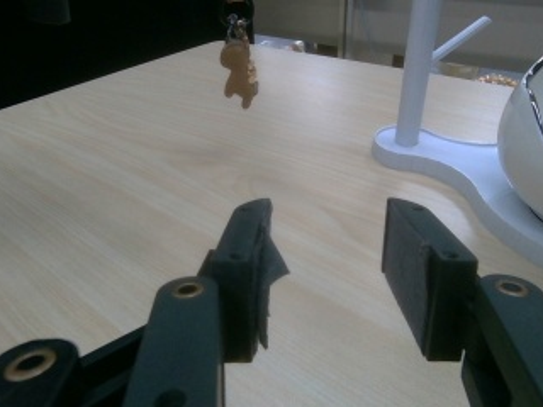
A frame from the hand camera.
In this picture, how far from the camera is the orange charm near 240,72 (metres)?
~0.294 m
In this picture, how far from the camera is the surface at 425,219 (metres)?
~0.086 m
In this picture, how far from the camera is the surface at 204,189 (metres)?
~0.303 m
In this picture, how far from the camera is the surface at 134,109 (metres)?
~0.448 m
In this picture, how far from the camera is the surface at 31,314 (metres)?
~0.216 m
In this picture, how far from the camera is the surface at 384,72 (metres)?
~0.498 m
